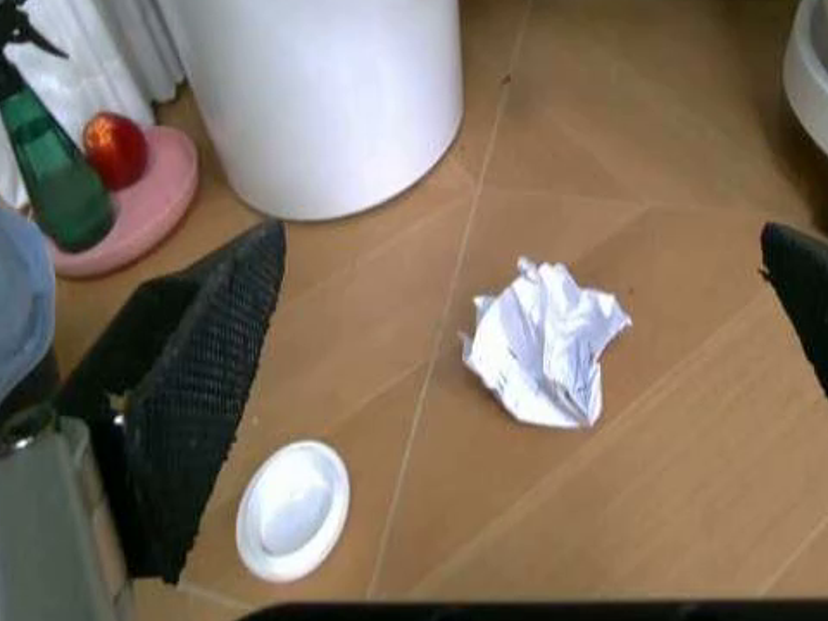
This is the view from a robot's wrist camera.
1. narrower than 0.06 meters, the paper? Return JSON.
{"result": false}
